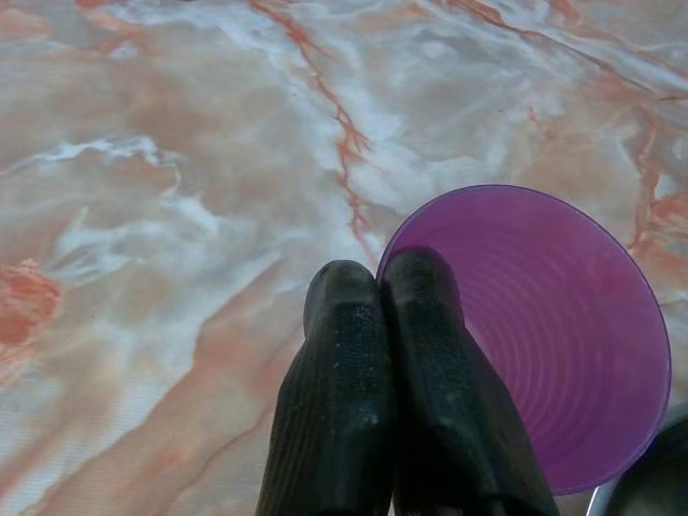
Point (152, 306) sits 0.20 m from the camera.
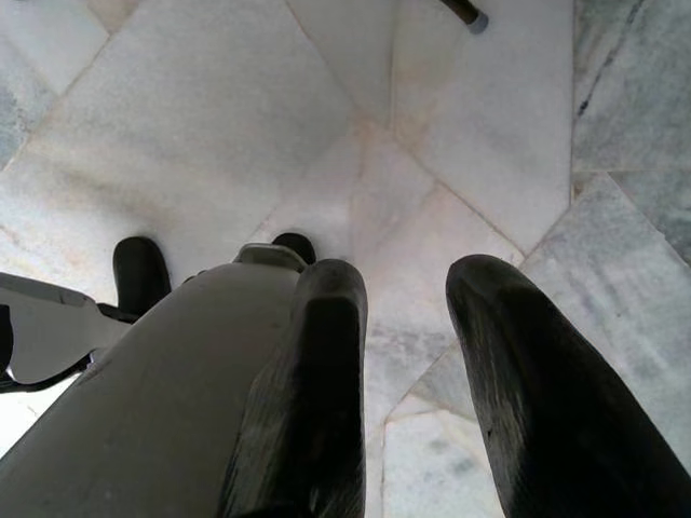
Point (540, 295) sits 0.08 m from the camera.
